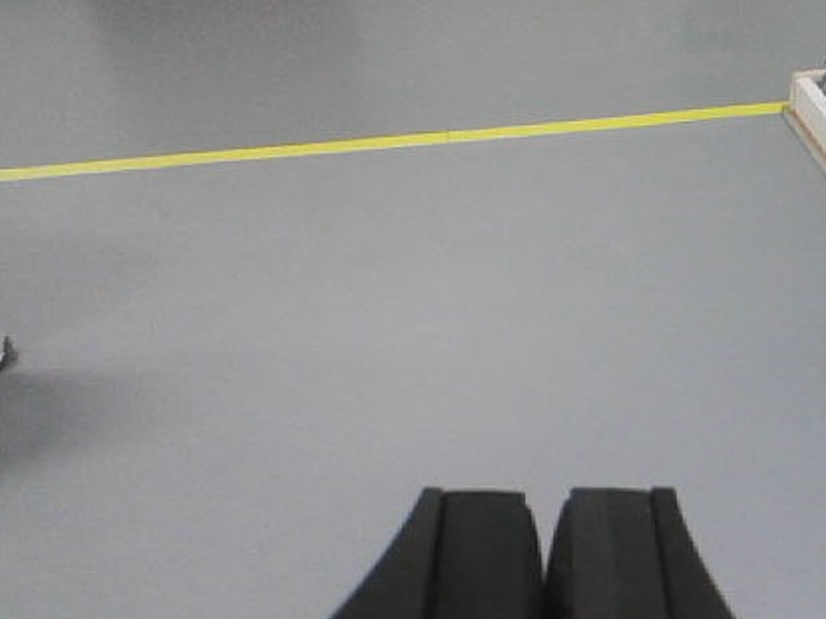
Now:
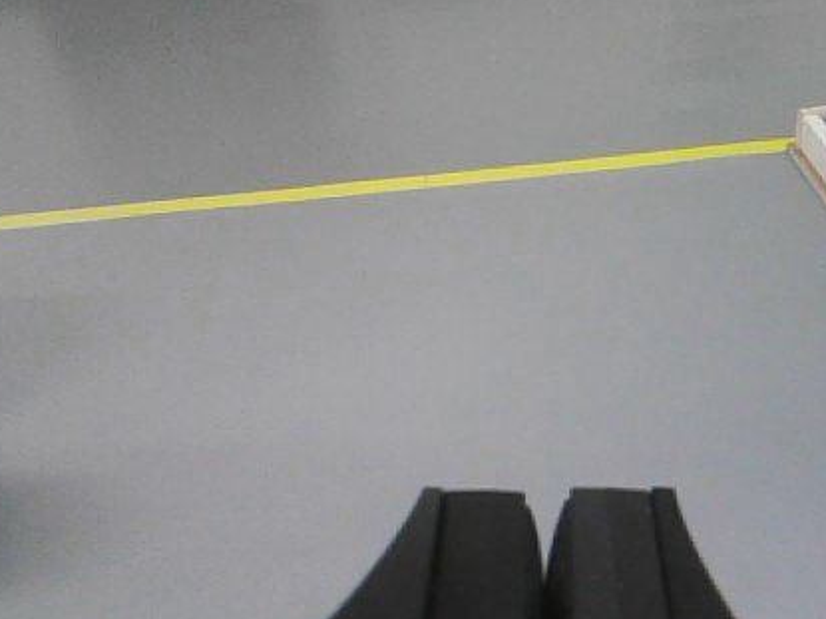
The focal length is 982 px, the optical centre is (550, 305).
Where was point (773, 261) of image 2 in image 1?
[764, 206]
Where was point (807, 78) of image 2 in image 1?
[804, 49]
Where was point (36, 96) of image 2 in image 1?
[88, 62]
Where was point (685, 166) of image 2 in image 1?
[687, 125]
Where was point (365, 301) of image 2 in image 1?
[392, 237]
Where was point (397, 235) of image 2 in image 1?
[421, 183]
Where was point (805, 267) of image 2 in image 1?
[792, 211]
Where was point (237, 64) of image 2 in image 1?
[273, 35]
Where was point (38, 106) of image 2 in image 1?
[90, 71]
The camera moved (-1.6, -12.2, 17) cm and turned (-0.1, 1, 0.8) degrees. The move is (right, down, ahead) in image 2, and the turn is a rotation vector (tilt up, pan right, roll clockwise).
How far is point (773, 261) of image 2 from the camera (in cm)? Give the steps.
Match in image 1: (764, 206)
Lens distortion: small
Without the rotation = (764, 206) rotated by (0.1, -1, -0.8) degrees = (745, 202)
Parallax in y = 202 - 261 = -59 px
Pixels from centre = 202 - 305 = -103 px
Depth = (focal length * move down - pixels from centre * move ahead) / parallax = (982 * (-12.2) - (-103) * 17) / (-59) = (-11980.4 - (-1751)) / (-59) = -10229.4 / (-59) = 173.4 cm
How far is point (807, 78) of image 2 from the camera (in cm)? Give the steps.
Match in image 1: (804, 49)
Lens distortion: small
Without the rotation = (804, 49) rotated by (0.1, -1, -0.8) degrees = (782, 45)
Parallax in y = 45 - 78 = -33 px
Pixels from centre = 45 - 305 = -260 px
Depth = (focal length * move down - pixels from centre * move ahead) / parallax = (982 * (-12.2) - (-260) * 17) / (-33) = (-11980.4 - (-4420)) / (-33) = -7560.4 / (-33) = 229.1 cm
